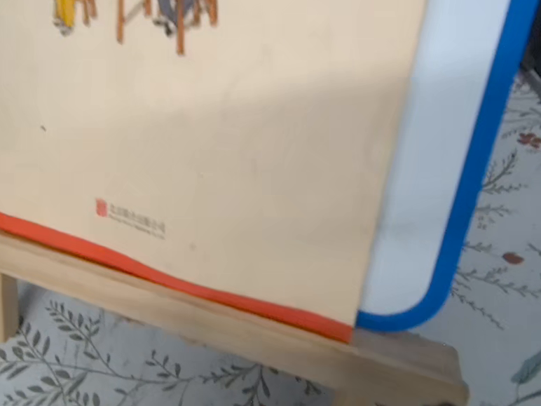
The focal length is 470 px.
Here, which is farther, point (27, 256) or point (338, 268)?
point (27, 256)

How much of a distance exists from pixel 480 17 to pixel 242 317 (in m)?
0.107

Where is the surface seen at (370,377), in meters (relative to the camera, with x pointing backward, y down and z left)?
(-0.162, 0.051, -0.030)

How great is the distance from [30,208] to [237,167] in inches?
3.48

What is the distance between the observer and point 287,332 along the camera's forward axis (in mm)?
159

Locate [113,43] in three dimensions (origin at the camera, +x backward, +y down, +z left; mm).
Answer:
(-136, -46, 49)

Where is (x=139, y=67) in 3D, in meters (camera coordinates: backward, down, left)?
(-0.137, -0.039, 0.041)

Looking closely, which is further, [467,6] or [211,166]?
[211,166]

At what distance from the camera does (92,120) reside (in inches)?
5.84

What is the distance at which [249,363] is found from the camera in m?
0.249

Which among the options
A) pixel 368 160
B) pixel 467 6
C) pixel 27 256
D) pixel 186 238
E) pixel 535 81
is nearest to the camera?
pixel 467 6

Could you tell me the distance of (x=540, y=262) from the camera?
0.295 m

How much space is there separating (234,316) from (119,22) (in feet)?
0.315

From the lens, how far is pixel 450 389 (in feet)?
0.524

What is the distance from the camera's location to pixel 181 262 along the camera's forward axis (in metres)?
0.162

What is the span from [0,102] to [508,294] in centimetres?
26.7

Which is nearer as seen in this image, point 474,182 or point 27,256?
point 474,182

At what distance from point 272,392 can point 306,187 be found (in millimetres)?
135

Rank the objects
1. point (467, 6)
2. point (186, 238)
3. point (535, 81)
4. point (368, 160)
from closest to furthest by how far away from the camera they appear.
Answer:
1. point (467, 6)
2. point (368, 160)
3. point (186, 238)
4. point (535, 81)

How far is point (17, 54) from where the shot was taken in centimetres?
14.5

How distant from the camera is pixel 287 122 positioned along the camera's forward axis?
13.4 centimetres

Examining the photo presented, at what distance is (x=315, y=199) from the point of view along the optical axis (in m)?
0.143
